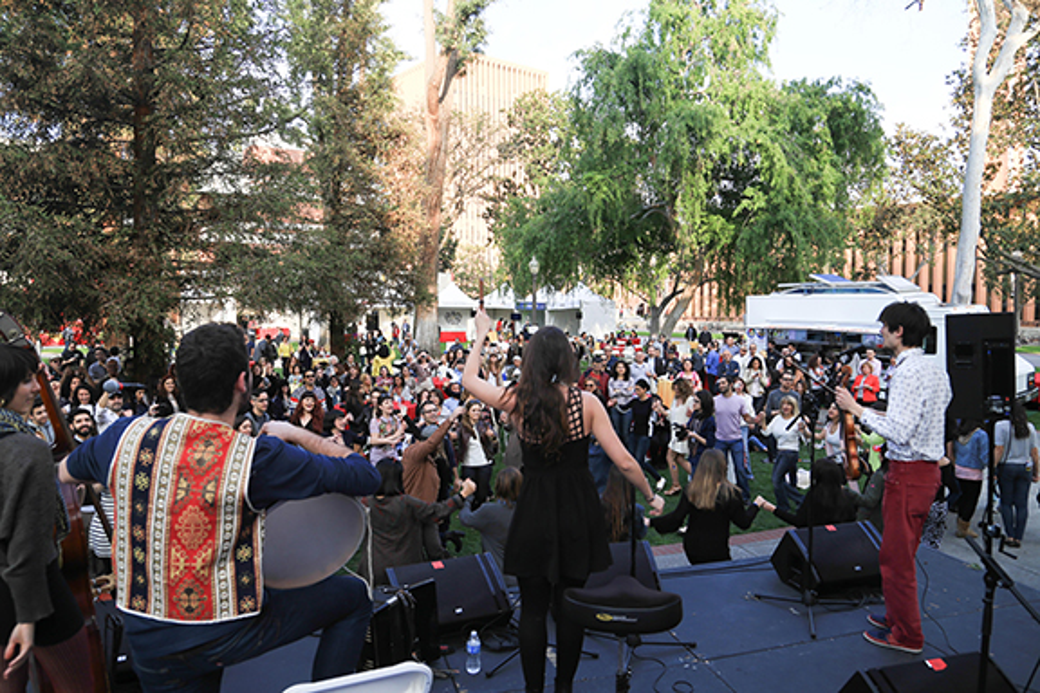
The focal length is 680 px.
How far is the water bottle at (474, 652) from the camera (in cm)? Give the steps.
Edge pixels: (473, 629), (473, 675)
Physical size ≈ 26.8 cm
Size in pixels = 675 - 629 = 46 px
Distance from the camera = focal length × physical size / size in pixels = 680 × 26.8 / 46 = 396.2 cm
